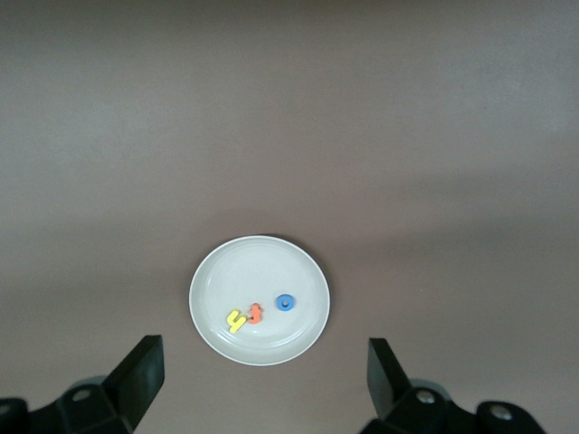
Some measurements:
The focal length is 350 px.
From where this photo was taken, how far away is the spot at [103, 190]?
19.2 in
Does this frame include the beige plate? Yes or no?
Yes
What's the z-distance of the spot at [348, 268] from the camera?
19.9 in
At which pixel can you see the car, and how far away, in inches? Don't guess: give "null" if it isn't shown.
null
